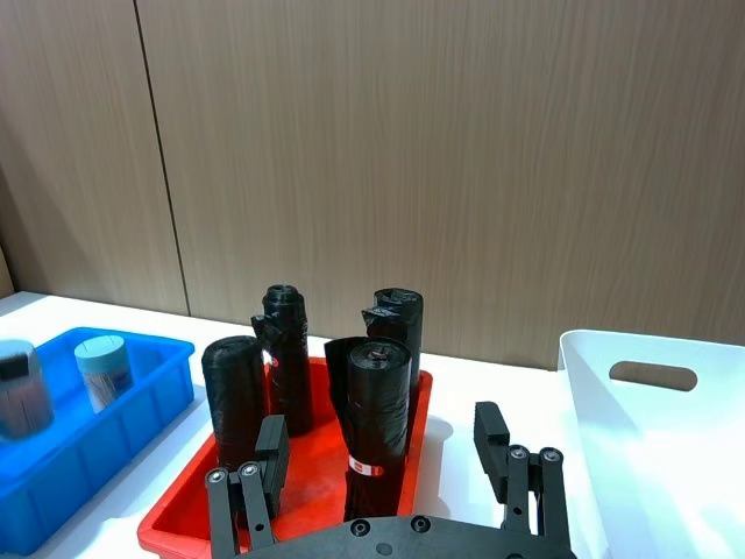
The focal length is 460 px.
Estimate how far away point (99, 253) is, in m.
0.779
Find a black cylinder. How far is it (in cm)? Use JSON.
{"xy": [231, 360], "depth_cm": 32.9}
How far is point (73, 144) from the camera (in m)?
0.710
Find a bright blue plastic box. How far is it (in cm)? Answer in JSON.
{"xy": [52, 471], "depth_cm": 36.7}
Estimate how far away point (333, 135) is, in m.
0.584
